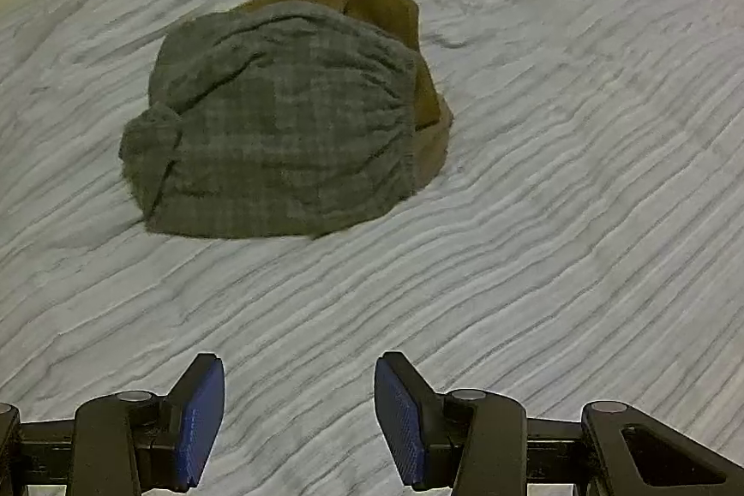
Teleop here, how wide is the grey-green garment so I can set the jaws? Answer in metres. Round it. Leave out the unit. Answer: 0.28
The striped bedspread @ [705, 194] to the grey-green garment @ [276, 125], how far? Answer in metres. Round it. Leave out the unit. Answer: 0.43
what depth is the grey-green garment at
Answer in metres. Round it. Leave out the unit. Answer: 0.60
